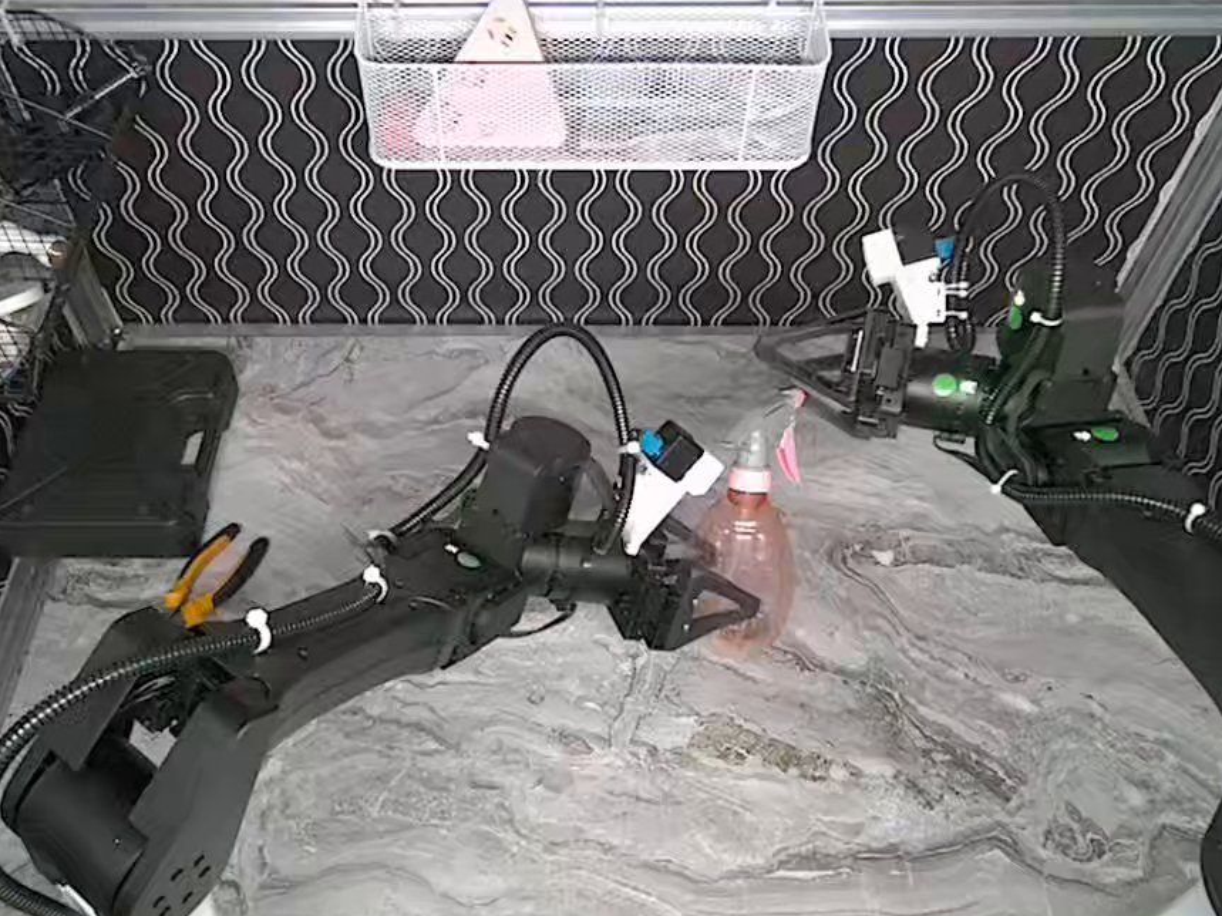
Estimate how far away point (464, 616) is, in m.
0.655
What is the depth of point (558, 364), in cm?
120.8
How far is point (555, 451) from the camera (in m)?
0.694
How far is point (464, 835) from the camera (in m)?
0.873
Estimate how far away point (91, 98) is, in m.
0.937
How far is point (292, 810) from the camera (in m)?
0.886
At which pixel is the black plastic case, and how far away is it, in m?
(118, 448), 1.058 m
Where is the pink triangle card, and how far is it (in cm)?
(494, 90), 91.6 cm
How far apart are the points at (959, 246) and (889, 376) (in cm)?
11.4
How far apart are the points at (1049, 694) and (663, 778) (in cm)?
35.8
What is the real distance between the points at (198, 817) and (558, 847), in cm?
46.1
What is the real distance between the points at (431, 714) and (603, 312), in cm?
53.5
